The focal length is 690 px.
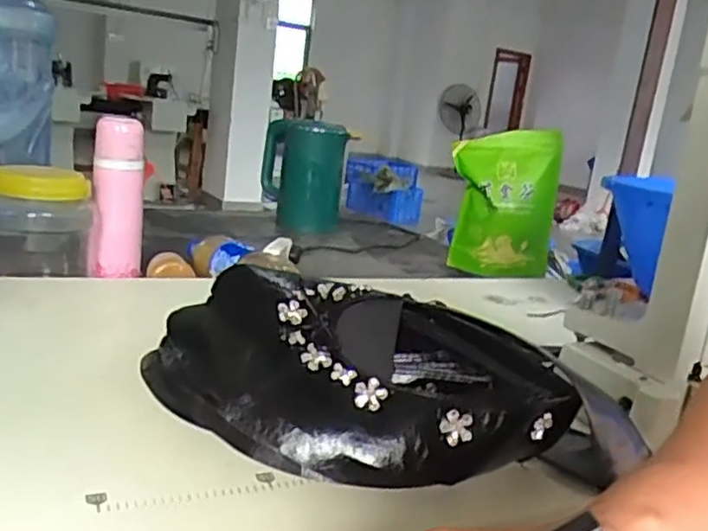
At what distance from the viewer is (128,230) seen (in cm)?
95.8

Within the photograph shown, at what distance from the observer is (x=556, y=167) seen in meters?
1.240

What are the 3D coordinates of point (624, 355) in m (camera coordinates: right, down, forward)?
(0.234, 0.078, 0.600)

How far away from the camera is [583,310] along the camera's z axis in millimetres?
650

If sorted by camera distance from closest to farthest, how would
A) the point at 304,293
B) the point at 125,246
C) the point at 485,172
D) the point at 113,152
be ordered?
the point at 304,293
the point at 113,152
the point at 125,246
the point at 485,172

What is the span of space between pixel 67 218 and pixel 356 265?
575mm

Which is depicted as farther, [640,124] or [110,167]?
[640,124]

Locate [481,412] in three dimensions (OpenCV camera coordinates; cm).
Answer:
(8.0, 9.2, 43.5)

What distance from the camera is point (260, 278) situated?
1.594 feet

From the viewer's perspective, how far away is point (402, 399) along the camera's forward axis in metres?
0.426

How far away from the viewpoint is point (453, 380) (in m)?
0.454

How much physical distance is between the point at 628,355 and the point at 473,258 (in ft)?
2.259

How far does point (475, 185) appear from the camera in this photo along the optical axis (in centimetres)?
124.2

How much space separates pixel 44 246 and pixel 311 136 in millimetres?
689

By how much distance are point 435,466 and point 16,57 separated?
0.942 m

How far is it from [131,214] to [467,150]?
1.951ft

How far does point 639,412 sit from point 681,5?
0.674m

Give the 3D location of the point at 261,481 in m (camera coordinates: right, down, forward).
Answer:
(-0.057, 0.133, 0.427)

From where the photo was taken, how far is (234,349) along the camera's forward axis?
46.1 centimetres

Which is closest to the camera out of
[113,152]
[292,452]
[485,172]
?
[292,452]

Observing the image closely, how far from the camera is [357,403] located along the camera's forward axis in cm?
42.6

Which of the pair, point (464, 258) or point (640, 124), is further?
point (464, 258)

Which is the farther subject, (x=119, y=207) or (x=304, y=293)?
(x=119, y=207)
